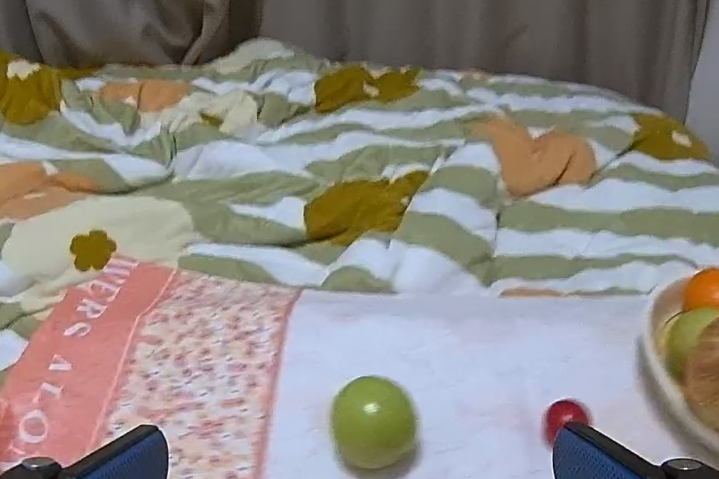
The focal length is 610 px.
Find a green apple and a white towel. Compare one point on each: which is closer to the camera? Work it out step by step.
Green apple: at (373, 423), depth ≈ 33.4 cm
White towel: at (466, 344), depth ≈ 43.6 cm
Depths: 33.4 < 43.6
Answer: green apple
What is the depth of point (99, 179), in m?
0.92
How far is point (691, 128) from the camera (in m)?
1.33
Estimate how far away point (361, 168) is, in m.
0.97
